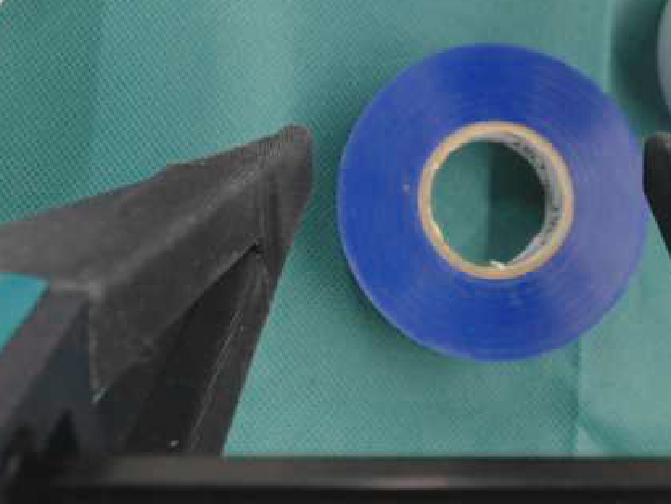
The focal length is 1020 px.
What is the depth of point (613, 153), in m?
0.236
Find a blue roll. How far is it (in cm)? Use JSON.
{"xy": [504, 94], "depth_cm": 23.4}
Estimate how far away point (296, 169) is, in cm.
16.0
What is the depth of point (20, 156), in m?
0.232
